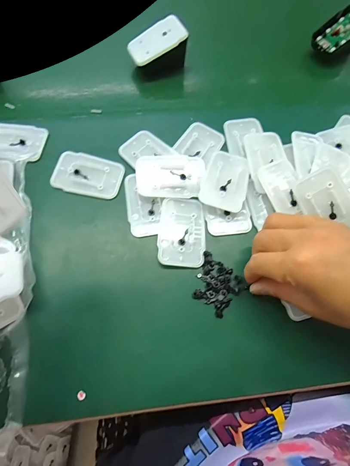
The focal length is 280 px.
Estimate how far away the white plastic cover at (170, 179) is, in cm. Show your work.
Opposite edges: (135, 171), (204, 174)
True size ≈ 7.0 cm
Size in pixels = sqrt((204 - 135)^2 + (174 - 171)^2) = 69 px
Distance = focal length * true size / size in pixels = 280 * 7.0 / 69 = 28.4 cm
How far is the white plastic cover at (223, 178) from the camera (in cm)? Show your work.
Opposite edges: (234, 155), (218, 208)
True size ≈ 5.7 cm
Size in pixels = sqrt((234 - 218)^2 + (208 - 155)^2) = 55 px
Distance = focal length * true size / size in pixels = 280 * 5.7 / 55 = 29.0 cm
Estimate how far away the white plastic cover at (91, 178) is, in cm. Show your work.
Opposite edges: (55, 167), (120, 185)
True size ≈ 7.0 cm
Size in pixels = sqrt((120 - 55)^2 + (185 - 167)^2) = 67 px
Distance = focal length * true size / size in pixels = 280 * 7.0 / 67 = 29.3 cm
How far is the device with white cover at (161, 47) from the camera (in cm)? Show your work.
Opposite edges: (134, 64), (188, 33)
True size ≈ 7.6 cm
Size in pixels = sqrt((188 - 134)^2 + (64 - 33)^2) = 62 px
Distance = focal length * true size / size in pixels = 280 * 7.6 / 62 = 34.3 cm
